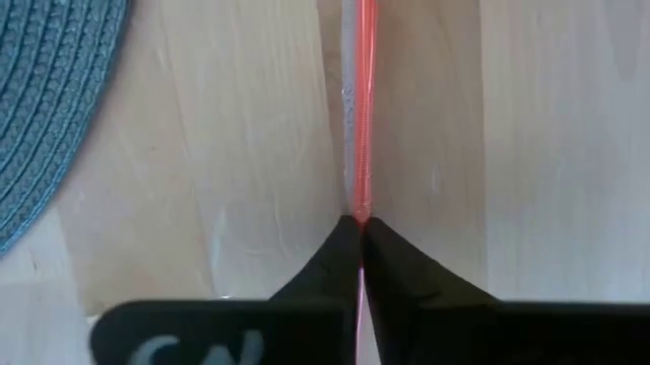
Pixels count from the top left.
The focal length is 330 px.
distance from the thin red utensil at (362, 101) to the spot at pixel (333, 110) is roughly 1cm
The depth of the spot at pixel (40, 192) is 11cm.
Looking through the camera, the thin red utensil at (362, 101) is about 10cm away.
